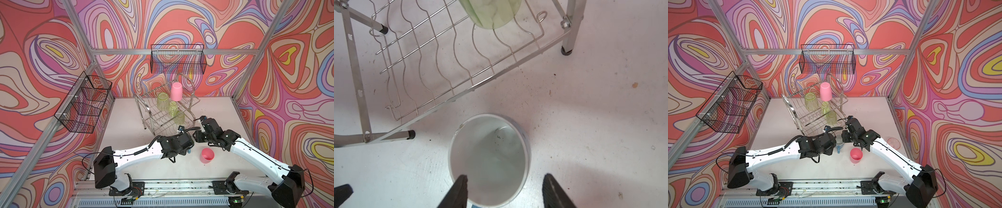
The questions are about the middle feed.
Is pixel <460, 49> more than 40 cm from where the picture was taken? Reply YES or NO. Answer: NO
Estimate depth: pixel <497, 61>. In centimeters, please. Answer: approximately 27 cm
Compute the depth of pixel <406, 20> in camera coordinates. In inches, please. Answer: approximately 13 in
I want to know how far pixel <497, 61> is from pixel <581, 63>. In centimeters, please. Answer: approximately 13 cm
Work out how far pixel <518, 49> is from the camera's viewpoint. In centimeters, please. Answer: approximately 26 cm
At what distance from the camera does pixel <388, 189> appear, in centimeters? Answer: approximately 31 cm
